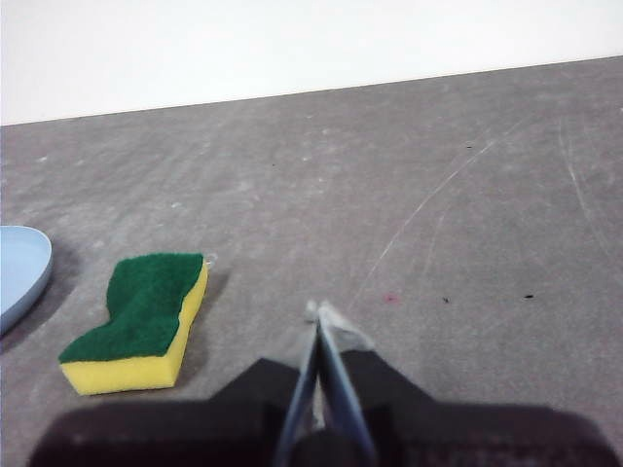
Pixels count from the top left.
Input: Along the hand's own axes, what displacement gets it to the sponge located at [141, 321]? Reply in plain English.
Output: The TCP reaches the sponge located at [141, 321] after a tool-frame translation of 11 centimetres to the left, 8 centimetres down and 12 centimetres forward.
